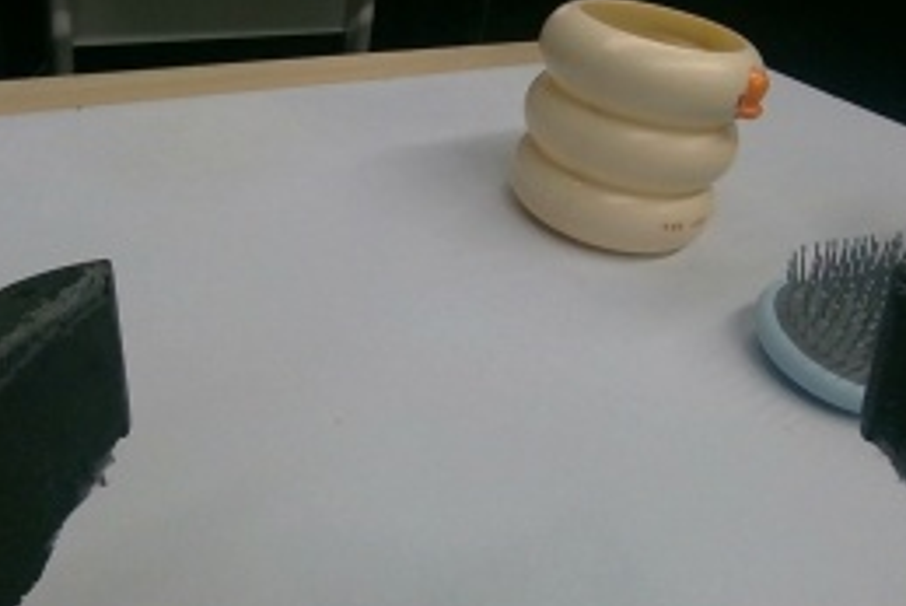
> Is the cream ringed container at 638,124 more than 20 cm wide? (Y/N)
N
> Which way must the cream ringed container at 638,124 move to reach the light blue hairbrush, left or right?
right
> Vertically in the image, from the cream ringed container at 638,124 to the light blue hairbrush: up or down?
down
